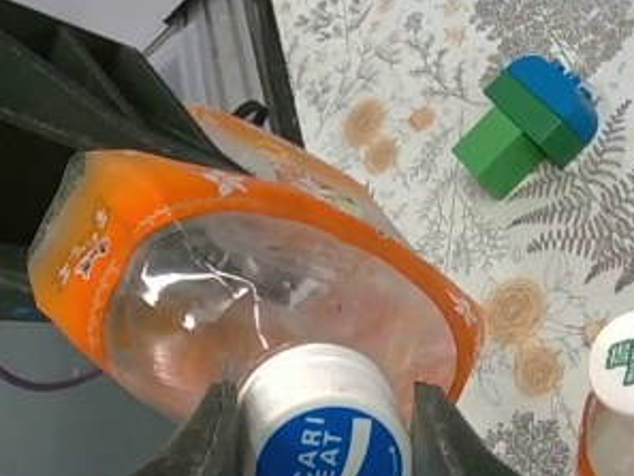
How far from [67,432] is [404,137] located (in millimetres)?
390

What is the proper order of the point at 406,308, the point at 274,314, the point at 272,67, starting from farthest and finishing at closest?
the point at 272,67 > the point at 406,308 > the point at 274,314

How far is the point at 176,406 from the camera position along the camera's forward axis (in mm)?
172

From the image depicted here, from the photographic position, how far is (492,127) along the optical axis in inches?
19.92

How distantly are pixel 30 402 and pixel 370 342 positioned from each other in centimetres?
68.4

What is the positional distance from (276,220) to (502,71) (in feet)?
1.21

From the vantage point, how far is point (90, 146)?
20.0cm

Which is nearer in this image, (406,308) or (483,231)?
(406,308)

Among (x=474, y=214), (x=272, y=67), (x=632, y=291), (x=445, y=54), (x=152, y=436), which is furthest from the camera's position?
(x=272, y=67)

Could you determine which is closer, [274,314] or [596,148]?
[274,314]

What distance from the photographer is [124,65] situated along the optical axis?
24.5cm

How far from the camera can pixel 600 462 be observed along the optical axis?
0.26 m

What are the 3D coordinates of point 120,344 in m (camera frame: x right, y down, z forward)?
(-0.041, 0.023, 0.176)

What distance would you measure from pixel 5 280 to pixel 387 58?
0.48 metres

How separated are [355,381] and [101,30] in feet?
2.69

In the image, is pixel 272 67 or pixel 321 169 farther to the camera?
pixel 272 67

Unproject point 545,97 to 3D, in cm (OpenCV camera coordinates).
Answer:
(13.3, -8.1, 48.8)

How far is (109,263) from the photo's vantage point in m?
0.18

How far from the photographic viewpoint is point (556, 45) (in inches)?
21.37

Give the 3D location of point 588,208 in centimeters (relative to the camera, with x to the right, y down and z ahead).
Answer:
(15.5, -1.7, 47.6)

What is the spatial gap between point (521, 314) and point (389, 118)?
0.667 feet

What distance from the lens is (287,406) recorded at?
13.3 centimetres

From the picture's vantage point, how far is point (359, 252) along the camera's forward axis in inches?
7.39
